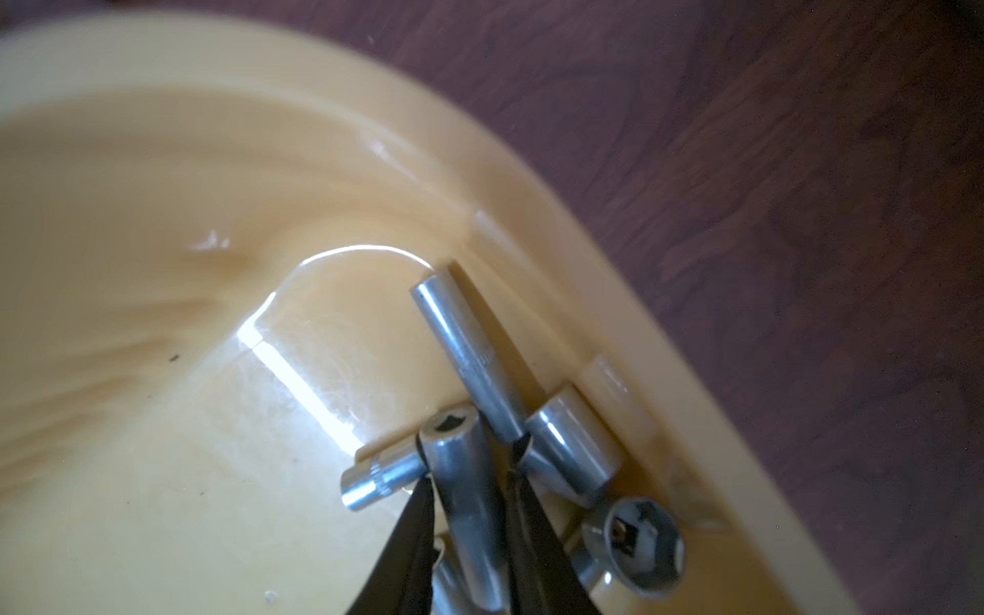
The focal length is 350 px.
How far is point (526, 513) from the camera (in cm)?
7.8
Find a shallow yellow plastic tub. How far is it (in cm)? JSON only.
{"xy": [176, 327], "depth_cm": 9.2}
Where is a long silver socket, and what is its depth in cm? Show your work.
Location: (438, 298)
Opposite edges: (427, 278), (519, 437)
Size in the image = √((519 − 427)² + (437 − 278)²) = 184 px
Real size ≈ 4.7 cm
Distance from the camera = focal length × real size ÷ size in the image = 350 × 4.7 ÷ 184 = 8.9 cm
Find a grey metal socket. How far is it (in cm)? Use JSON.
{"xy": [394, 468], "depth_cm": 9.5}
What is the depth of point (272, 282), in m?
0.093
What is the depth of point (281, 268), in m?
0.092
